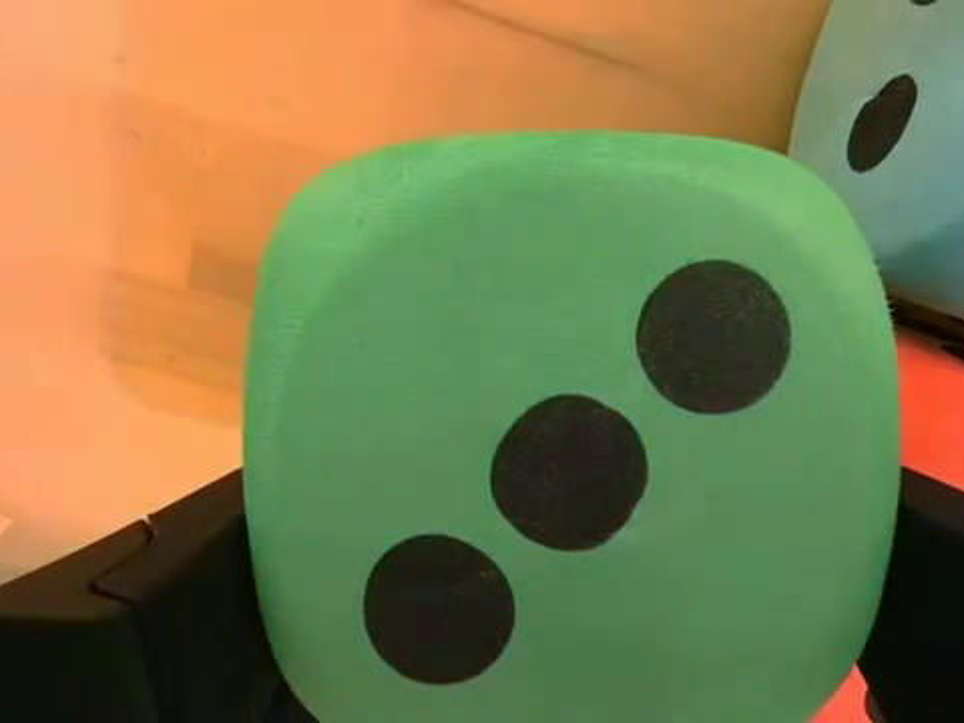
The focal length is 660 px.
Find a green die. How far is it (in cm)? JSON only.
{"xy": [573, 408], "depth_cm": 7.1}
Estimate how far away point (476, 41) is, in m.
0.149
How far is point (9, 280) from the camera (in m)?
0.169
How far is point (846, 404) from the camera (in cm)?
7.1
